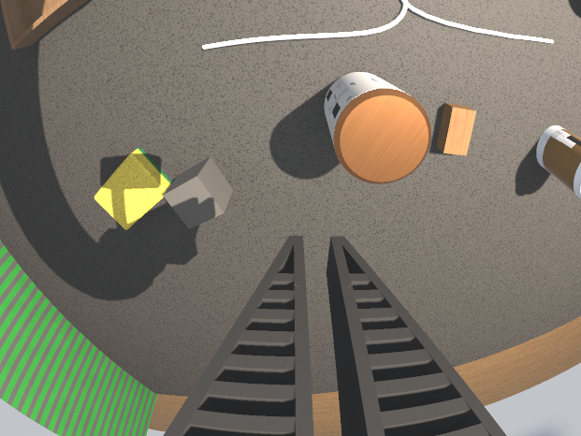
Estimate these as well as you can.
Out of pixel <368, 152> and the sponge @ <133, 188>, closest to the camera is pixel <368, 152>.
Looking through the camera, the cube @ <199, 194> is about 30 cm away.
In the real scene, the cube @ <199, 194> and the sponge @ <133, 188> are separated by 10 cm, point to point.
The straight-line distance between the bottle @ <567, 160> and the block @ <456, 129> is 16 cm.
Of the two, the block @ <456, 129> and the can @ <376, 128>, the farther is the block.
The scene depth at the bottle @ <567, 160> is 23 cm.
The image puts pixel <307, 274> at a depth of 43 cm.
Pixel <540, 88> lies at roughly 24 cm from the camera.
